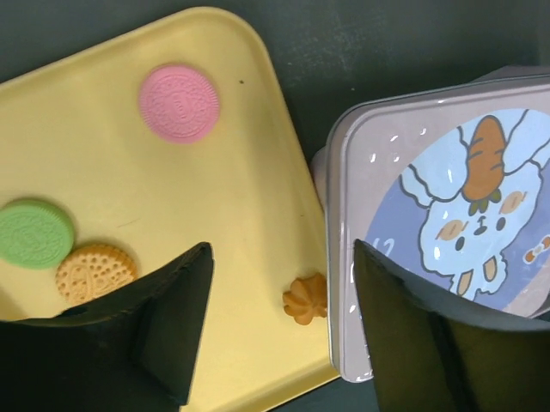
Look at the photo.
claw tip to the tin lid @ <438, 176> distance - 9 centimeters
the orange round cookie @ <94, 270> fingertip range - 13 centimeters
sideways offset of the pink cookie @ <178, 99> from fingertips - 6 centimeters left
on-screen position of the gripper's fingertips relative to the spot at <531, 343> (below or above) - above
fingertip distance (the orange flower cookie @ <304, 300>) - 13 centimeters
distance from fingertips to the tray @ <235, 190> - 8 centimeters
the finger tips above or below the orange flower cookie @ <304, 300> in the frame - above
